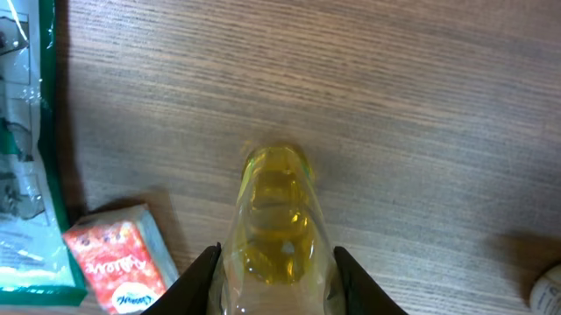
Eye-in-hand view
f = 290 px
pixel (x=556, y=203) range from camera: 7.7 inches.
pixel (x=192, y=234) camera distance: 8.3 inches.
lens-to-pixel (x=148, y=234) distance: 7.5 inches.
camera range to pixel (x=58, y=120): 7.3 inches.
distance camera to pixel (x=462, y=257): 8.3 inches.
